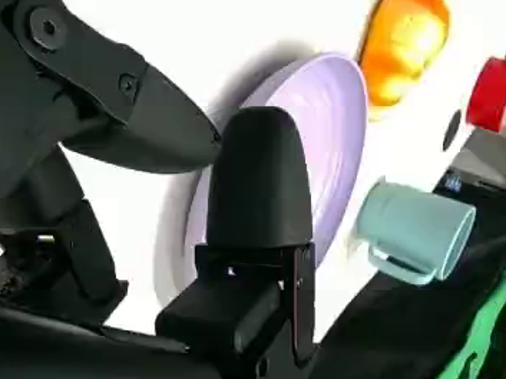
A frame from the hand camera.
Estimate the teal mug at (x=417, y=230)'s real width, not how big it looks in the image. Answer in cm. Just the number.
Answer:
11.3
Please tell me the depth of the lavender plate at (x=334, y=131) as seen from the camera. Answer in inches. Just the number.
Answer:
16.1
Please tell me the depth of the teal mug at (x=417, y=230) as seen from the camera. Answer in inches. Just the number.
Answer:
21.2
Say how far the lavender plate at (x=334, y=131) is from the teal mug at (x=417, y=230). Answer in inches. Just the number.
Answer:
7.1
